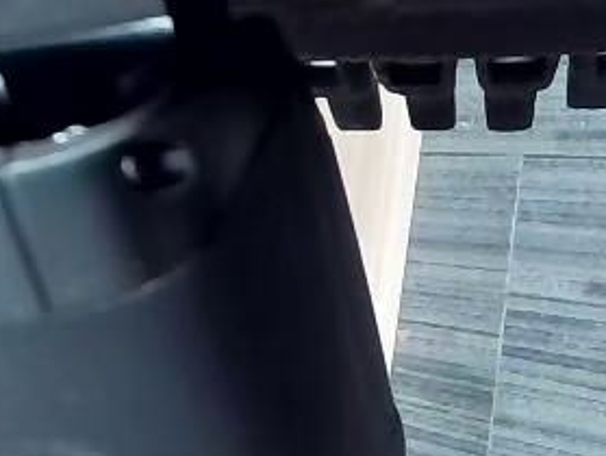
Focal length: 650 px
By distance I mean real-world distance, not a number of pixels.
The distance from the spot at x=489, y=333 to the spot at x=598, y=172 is 19 cm.
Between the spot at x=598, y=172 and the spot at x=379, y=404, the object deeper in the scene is the spot at x=598, y=172.
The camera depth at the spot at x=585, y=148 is 59 cm.
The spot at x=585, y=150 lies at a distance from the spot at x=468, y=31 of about 59 cm.
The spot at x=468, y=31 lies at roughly 7 cm from the camera.
